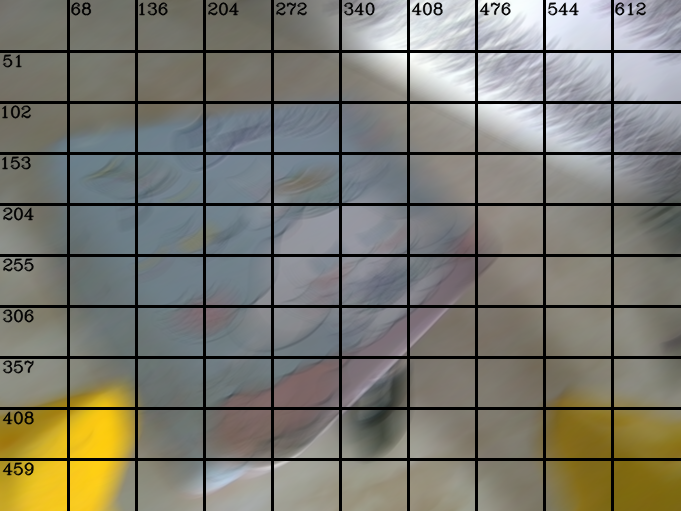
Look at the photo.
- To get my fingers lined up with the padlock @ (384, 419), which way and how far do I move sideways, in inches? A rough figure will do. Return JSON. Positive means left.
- {"left_in": -1}
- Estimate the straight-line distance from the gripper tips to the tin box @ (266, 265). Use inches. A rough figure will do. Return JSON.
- {"estimate_in": 3}
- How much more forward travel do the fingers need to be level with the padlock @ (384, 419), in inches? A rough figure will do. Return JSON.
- {"estimate_in": 3}
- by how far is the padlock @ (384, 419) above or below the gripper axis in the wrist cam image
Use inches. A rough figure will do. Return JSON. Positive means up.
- {"up_in": -3}
